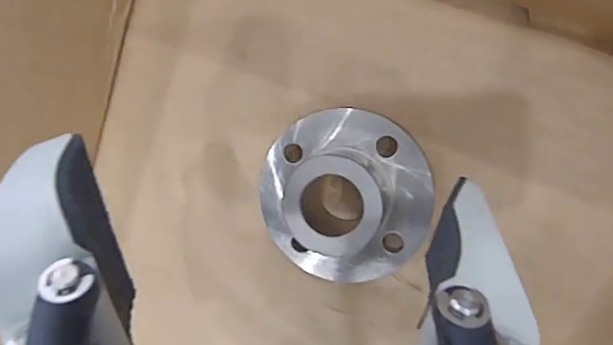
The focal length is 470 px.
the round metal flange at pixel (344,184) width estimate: 0.056 m
